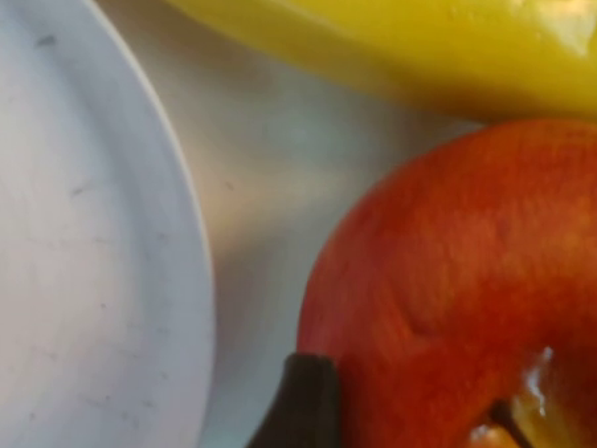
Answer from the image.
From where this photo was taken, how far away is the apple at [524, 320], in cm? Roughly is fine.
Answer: 10
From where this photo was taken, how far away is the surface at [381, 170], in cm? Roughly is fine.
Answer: 17
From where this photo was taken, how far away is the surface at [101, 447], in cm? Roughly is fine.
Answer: 18
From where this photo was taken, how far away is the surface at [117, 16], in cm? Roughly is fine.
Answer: 16
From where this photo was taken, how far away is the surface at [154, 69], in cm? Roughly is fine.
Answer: 17
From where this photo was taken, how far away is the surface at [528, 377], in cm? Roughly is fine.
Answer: 10
